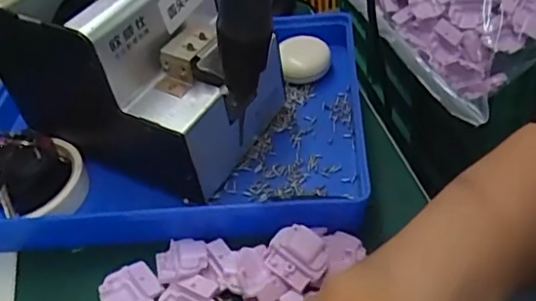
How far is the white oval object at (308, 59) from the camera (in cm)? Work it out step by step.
Endpoints: (280, 58), (331, 58)
True size: about 4.7 cm
Size in pixels = 331 - 280 = 51 px
Focal length: about 580 px
Depth = focal length * true size / size in pixels = 580 * 4.7 / 51 = 53.5 cm
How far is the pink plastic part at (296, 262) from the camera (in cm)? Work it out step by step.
Endpoints: (274, 236), (322, 275)
True size: about 4.1 cm
Size in pixels = sqrt((322 - 274)^2 + (275 - 236)^2) = 62 px
Depth = focal length * true size / size in pixels = 580 * 4.1 / 62 = 38.4 cm
